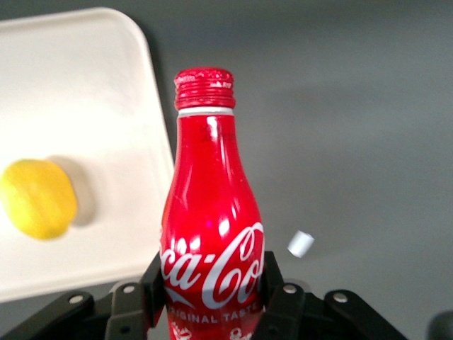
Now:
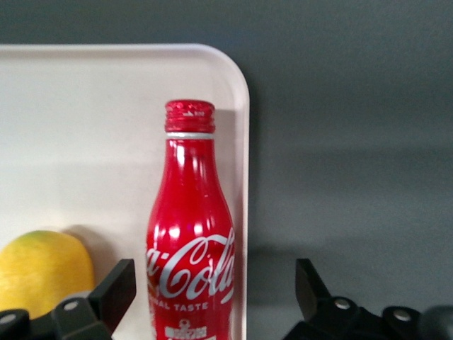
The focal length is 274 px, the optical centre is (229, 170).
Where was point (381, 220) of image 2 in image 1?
[255, 111]
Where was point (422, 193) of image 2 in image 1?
[278, 88]
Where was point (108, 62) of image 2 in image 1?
[38, 32]
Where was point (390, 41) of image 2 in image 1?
out of view
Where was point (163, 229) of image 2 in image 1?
moved
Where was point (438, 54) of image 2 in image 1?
out of view
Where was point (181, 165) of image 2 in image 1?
moved
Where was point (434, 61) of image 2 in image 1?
out of view
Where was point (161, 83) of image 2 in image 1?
[82, 41]
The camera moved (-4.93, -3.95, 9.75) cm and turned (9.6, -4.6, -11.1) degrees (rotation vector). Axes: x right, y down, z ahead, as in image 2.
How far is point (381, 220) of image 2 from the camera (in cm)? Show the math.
Same point in image 1: (255, 111)
Lens distortion: small
With the camera's turn undone = (255, 111) rotated by (-9.6, 4.6, 11.1) degrees = (283, 165)
Shift in x = 283 - 381 = -98 px
Pixels from centre = 283 - 229 = 54 px
Depth = (focal length * move right - pixels from centre * move ahead) / shift = (274 * (-4.93) - 54 * 9.75) / (-98) = (-1350.82 - 526.5) / (-98) = -1877.32 / (-98) = 19.2 cm
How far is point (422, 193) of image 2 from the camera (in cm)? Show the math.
Same point in image 1: (278, 88)
Lens distortion: small
With the camera's turn undone = (278, 88) rotated by (-9.6, 4.6, 11.1) degrees = (309, 147)
Shift in x = 309 - 422 = -113 px
Pixels from centre = 309 - 229 = 80 px
Depth = (focal length * move right - pixels from centre * move ahead) / shift = (274 * (-4.93) - 80 * 9.75) / (-113) = (-1350.82 - 780) / (-113) = -2130.82 / (-113) = 18.9 cm
